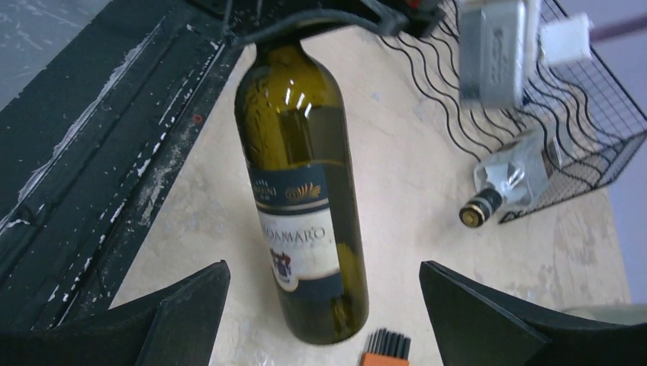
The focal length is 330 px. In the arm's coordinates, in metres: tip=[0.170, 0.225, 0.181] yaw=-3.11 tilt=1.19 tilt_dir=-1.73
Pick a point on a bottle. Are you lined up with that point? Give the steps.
Bottle: at (291, 114)
Spot straight below the gripper: (241, 300)
Gap right in the picture ≈ -0.011 m (measured parallel to the ground, though from here the point appears right of the landing spot)
Gap up in the picture ≈ 0.093 m
Picture right, in the arm's axes = (cos(yaw), sin(yaw)) = (cos(-3.11), sin(-3.11)) = (-1.000, -0.032)
Picture up, in the arm's axes = (-sin(yaw), cos(yaw)) = (0.032, -1.000)
Move = gap right * picture right + gap up * picture up = -0.011 * (-1.000, -0.032) + 0.093 * (0.032, -1.000) = (0.014, -0.093) m
Target = tip + move = (0.170, 0.225) + (0.014, -0.093) = (0.184, 0.132) m
Length of the move = sqrt(0.014^2 + (-0.093)^2) = 0.094 m
Lined up (within 0.02 m)? 0.094 >= 0.02, so no
